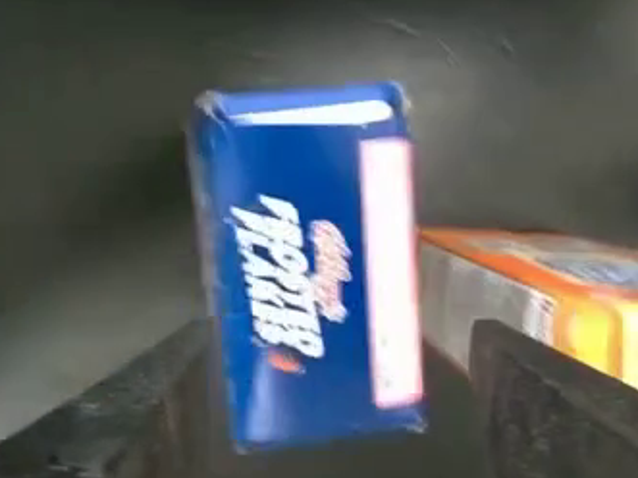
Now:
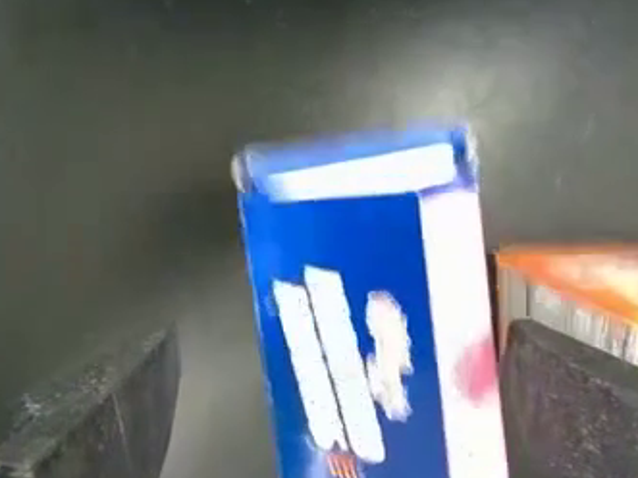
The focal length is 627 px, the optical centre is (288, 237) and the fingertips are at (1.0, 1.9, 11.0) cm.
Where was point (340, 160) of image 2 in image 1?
[291, 108]
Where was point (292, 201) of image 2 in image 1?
[255, 125]
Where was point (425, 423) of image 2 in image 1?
[356, 327]
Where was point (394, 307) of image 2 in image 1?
[333, 230]
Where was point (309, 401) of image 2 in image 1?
[260, 305]
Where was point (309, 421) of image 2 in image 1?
[260, 321]
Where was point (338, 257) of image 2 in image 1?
[289, 186]
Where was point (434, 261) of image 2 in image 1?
[369, 197]
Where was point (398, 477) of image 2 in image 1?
[332, 373]
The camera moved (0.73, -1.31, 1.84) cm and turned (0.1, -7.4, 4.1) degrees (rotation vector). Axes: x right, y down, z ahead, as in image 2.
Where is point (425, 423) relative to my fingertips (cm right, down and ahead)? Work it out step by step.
Match in image 1: (356, 327)
Lens distortion: small
Corrected for the turn = (356, 327) rotated by (-0.1, 7.4, -4.1) degrees = (446, 322)
Disparity in y = 322 - 423 = -101 px
Pixels from centre = 322 - 237 = 85 px
Depth = (focal length * move down - pixels from centre * move ahead) / disparity = (627 * (-1.31) - 85 * 1.84) / (-101) = (-821.37 - 156.4) / (-101) = -977.77 / (-101) = 9.7 cm
Right of the camera = (x - centre x) * depth / focal length = (425 - 288) * 9.7 / 627 = 2.1 cm
Down from the camera = (y - centre y) * depth / focal length = (423 - 237) * 9.7 / 627 = 2.9 cm
Offset = (right, down, depth) - fingertips = (2.1, 2.9, 9.7) - (1.0, 1.9, 11.0) = (1.1, 1.0, -1.3) cm
Between the fingers? yes
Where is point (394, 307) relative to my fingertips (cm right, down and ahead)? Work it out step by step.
Match in image 1: (333, 230)
Lens distortion: small
Corrected for the turn = (333, 230) rotated by (-0.1, 7.4, -4.1) degrees = (415, 225)
Disparity in y = 225 - 307 = -82 px
Pixels from centre = 225 - 237 = -12 px
Depth = (focal length * move down - pixels from centre * move ahead) / disparity = (627 * (-1.31) - (-12) * 1.84) / (-82) = (-821.37 - (-22.08)) / (-82) = -799.29 / (-82) = 9.7 cm
Right of the camera = (x - centre x) * depth / focal length = (394 - 288) * 9.7 / 627 = 1.6 cm
Down from the camera = (y - centre y) * depth / focal length = (307 - 237) * 9.7 / 627 = 1.1 cm
Offset = (right, down, depth) - fingertips = (1.6, 1.1, 9.7) - (1.0, 1.9, 11.0) = (0.6, -0.8, -1.3) cm
Between the fingers? maybe
